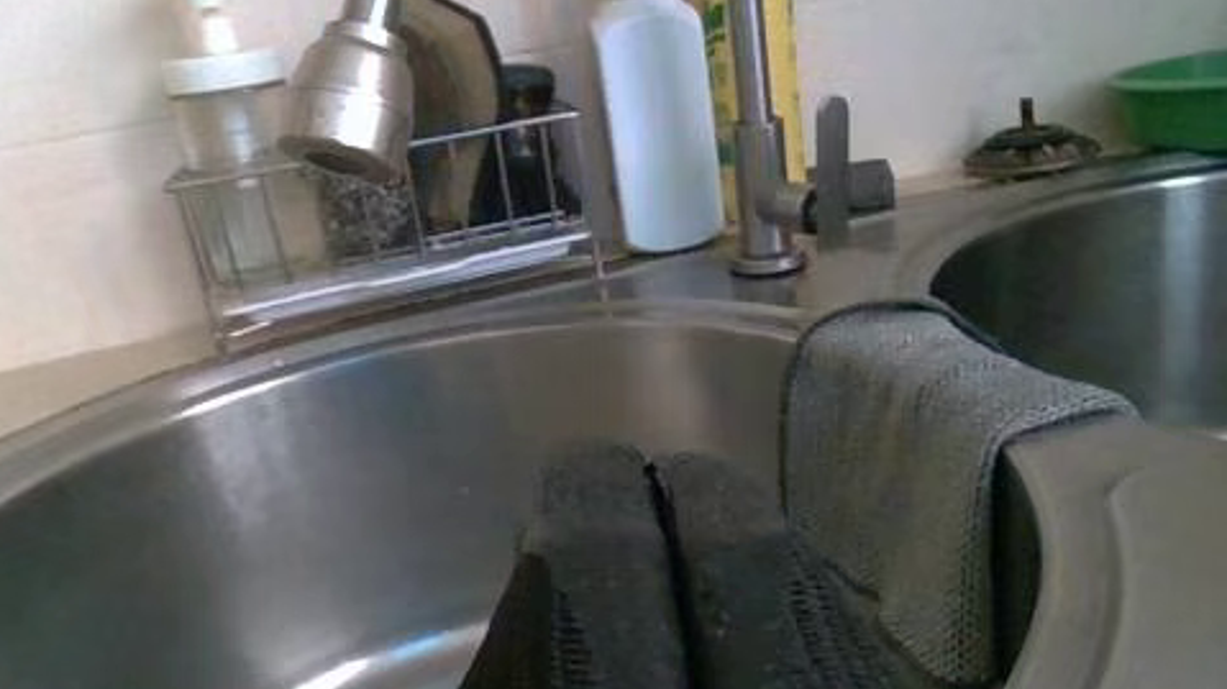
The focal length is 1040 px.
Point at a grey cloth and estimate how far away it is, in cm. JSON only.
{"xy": [905, 411], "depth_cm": 34.4}
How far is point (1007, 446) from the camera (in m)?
0.299
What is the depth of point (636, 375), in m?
0.466
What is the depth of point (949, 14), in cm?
59.8
